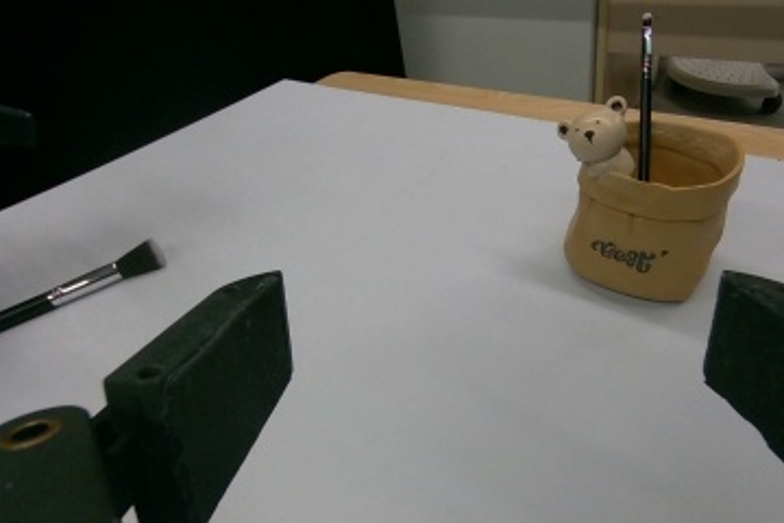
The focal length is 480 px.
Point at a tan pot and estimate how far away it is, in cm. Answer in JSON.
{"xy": [645, 229], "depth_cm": 23.3}
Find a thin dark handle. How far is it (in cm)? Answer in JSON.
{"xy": [33, 308], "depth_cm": 32.8}
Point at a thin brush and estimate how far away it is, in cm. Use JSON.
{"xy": [142, 260], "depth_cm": 35.3}
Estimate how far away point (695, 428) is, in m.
0.21
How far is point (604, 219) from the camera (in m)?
0.24
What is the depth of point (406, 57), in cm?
178.9
